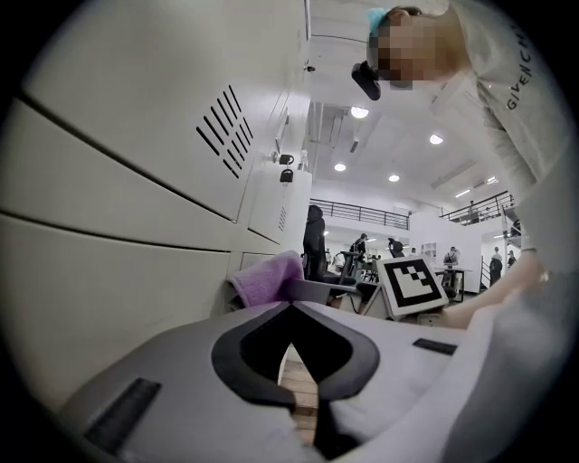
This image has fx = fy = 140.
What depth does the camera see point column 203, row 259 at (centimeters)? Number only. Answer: 9.8
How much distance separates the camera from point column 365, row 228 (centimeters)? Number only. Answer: 624.5
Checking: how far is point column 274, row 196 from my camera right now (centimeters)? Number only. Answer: 28.1
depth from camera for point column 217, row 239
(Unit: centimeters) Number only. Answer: 11.6
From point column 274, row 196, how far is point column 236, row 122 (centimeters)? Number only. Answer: 18.1
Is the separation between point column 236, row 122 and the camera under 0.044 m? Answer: No
